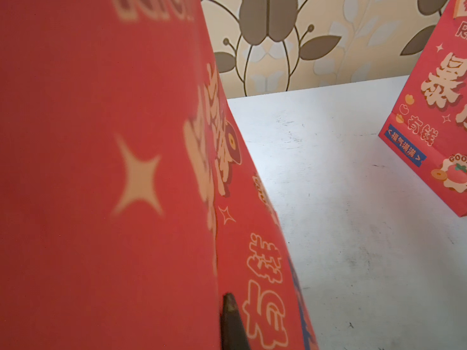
**Question:** In the tool frame, what's the up-or-down component of the offset to the red paper bag at [450, 129] from the tool axis?
**Answer:** 1.6cm up.

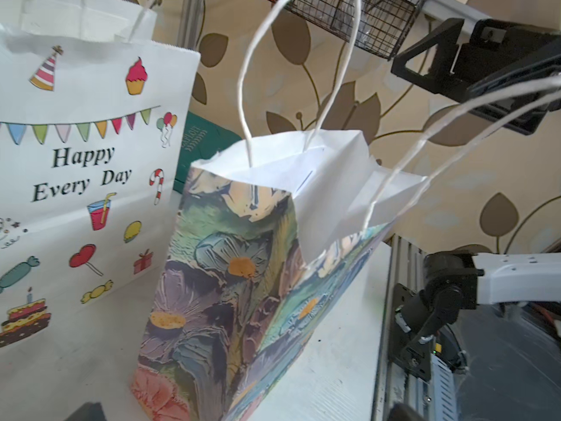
**Question:** In the tool frame, what's the up-or-down component of the offset to the white paper bag at [33, 142] from the tool axis?
**Answer:** 6.3cm up.

